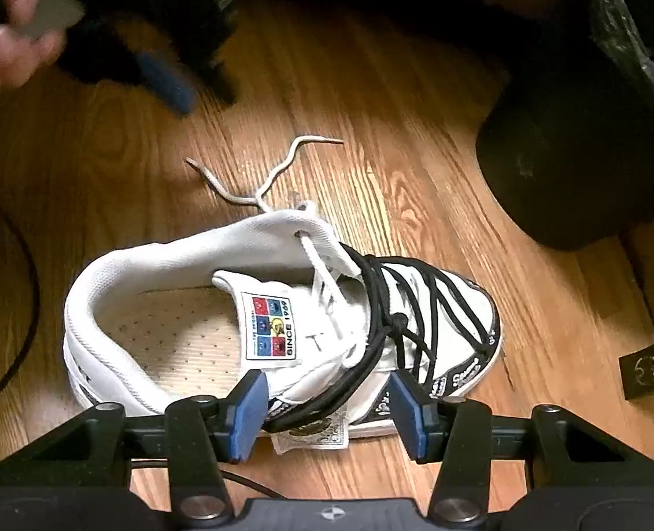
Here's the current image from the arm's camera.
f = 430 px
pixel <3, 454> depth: 18.9 cm
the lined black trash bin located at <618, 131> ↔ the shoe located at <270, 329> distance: 30.6 cm
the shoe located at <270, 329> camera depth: 20.1 cm
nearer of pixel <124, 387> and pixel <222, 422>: pixel <222, 422>
